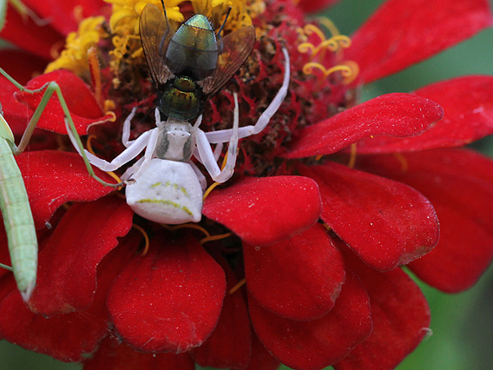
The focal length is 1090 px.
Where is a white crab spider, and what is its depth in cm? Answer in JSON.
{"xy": [174, 161], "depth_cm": 10.2}
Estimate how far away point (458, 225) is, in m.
0.111
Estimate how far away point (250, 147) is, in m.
0.110
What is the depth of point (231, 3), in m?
0.114
